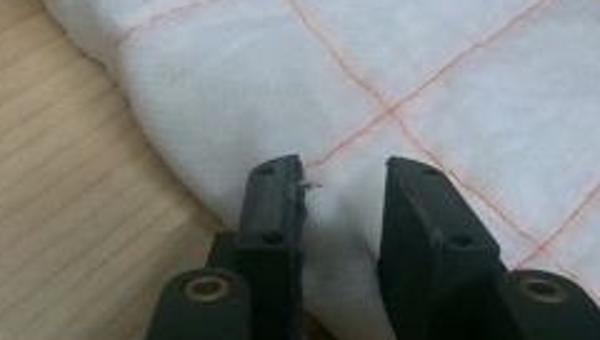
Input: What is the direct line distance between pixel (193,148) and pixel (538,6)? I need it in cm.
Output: 11.4
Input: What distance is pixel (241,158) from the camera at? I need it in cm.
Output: 10.0
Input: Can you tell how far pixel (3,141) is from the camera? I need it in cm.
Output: 11.5
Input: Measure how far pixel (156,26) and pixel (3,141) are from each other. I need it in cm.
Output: 4.2
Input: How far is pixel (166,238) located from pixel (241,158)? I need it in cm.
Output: 2.6
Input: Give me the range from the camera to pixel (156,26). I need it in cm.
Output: 10.7
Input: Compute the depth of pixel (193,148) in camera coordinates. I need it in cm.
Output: 10.4
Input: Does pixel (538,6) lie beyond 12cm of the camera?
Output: yes
